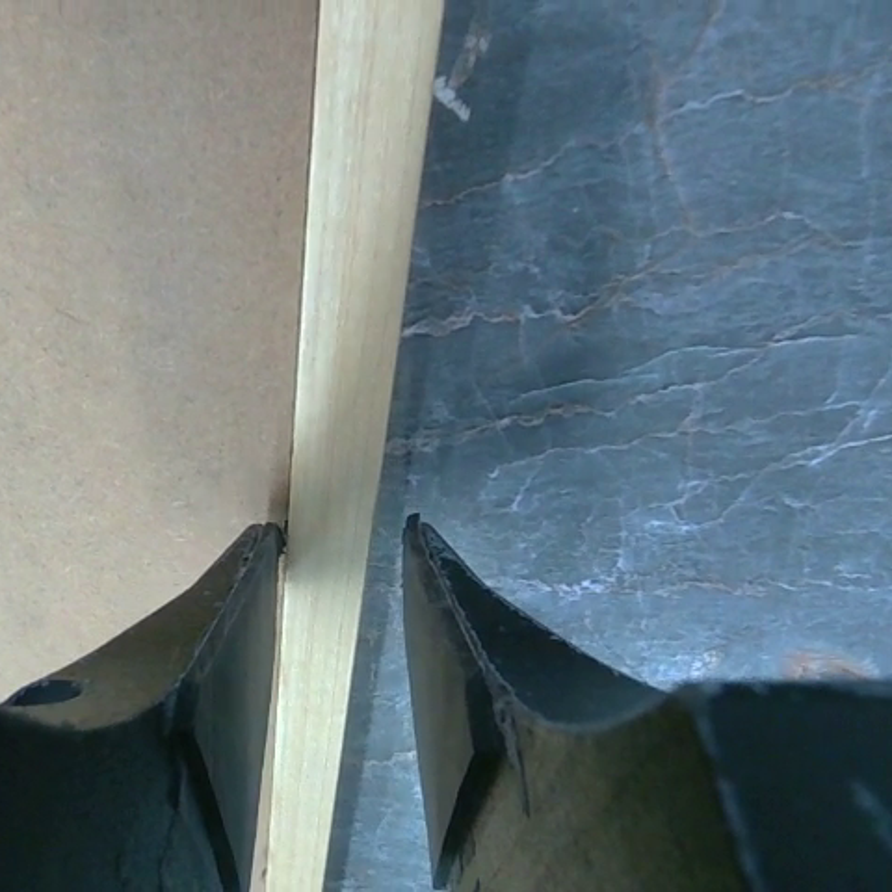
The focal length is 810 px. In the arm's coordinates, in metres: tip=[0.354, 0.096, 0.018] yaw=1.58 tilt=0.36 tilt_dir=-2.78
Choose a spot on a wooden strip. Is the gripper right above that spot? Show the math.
Wooden strip: at (387, 84)
Going straight down, the gripper lands at: (342, 520)
Error right in the image ≈ 0.007 m
Error up in the image ≈ 0.077 m
Image right, in the arm's axes = (cos(yaw), sin(yaw)) = (cos(1.58), sin(1.58)) = (-0.009, 1.000)
Image up, in the arm's axes = (-sin(yaw), cos(yaw)) = (-1.000, -0.009)
Move = error right · image right + error up · image up = 0.007 · (-0.009, 1.000) + 0.077 · (-1.000, -0.009) = (-0.077, 0.006) m
Target = tip + move = (0.354, 0.096) + (-0.077, 0.006) = (0.277, 0.102) m
Length of the move = √((-0.077)² + 0.006²) = 0.077 m
Lined up (within 0.02 m)? 0.077 ≥ 0.02, so no
